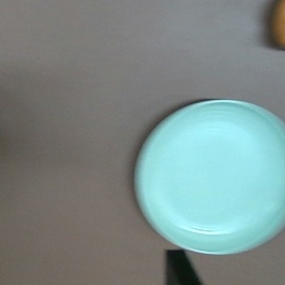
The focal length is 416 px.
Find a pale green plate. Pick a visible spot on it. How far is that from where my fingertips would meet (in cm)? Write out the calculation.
Where the fingertips would meet: pixel (61, 250), depth: about 15.5 cm
Pale green plate: pixel (219, 175), depth: about 52.3 cm
Ahead = object depth - fingertip depth = 52.3 - 15.5 = 36.8 cm
Right of the fingertips: about 17.7 cm
Down from the fingertips: about 3.2 cm
Distance = sqrt(ahead^2 + right^2 + down^2) = sqrt(36.8^2 + 17.7^2 + 3.2^2) = 41.0 cm
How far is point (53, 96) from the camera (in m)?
0.525
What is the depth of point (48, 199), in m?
0.545
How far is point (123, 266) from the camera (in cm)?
55.5
